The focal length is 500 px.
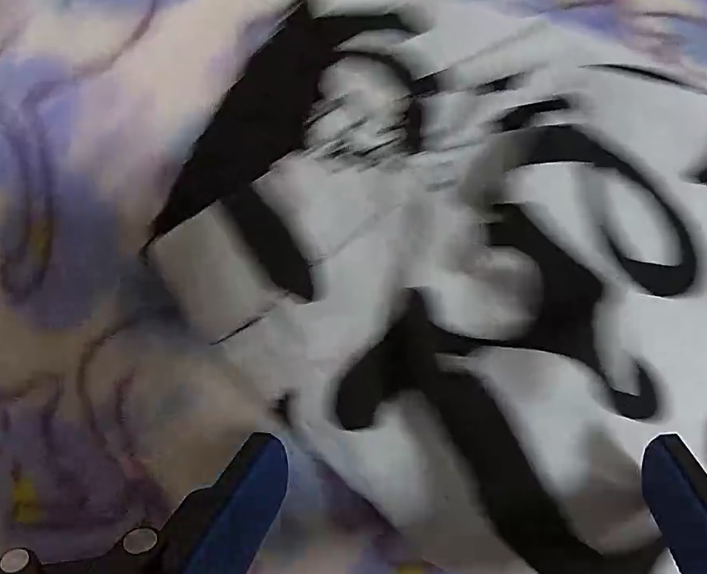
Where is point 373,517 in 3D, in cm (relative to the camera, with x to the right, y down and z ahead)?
(0.3, 5.3, 10.5)

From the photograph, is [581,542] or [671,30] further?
[671,30]

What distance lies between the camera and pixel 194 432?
0.10 m

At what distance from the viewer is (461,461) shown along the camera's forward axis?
0.325 feet

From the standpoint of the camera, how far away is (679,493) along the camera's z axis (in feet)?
0.24

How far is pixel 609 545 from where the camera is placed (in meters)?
0.09

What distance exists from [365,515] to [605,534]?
0.186 feet

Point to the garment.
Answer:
(461,276)

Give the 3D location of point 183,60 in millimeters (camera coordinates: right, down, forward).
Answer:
(-44, -54, 106)

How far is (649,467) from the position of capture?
89 millimetres

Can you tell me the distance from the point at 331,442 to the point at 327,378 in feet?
0.05

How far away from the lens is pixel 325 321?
0.10 metres

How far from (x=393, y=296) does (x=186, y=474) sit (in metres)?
0.06

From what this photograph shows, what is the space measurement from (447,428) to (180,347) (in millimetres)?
61

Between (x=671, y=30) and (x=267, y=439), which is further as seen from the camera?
(x=671, y=30)

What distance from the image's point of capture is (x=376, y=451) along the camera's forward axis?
10.3cm

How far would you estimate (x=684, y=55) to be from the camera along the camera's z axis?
0.420ft
